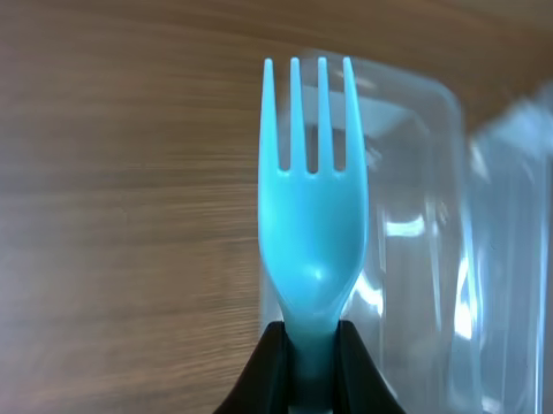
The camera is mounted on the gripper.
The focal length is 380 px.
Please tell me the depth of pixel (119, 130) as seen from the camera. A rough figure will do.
0.29m
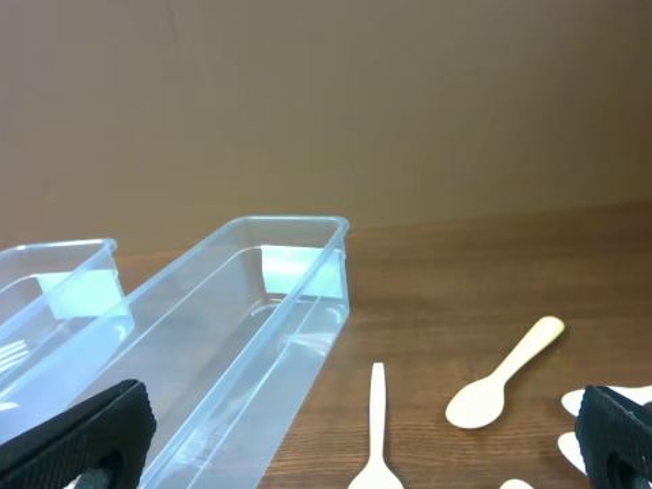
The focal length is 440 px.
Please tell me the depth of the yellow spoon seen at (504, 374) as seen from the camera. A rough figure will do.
0.32m
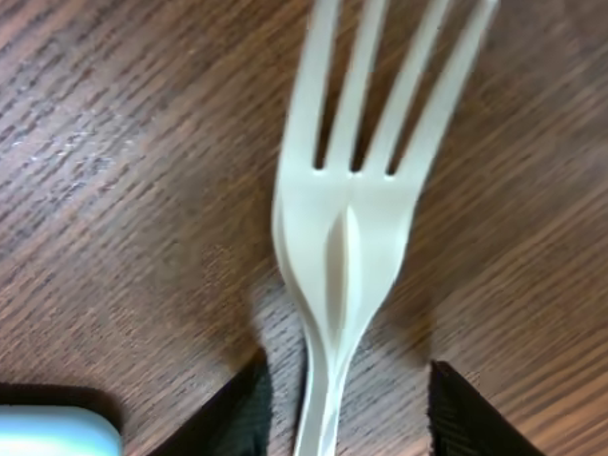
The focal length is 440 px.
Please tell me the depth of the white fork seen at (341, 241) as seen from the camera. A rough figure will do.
0.08m
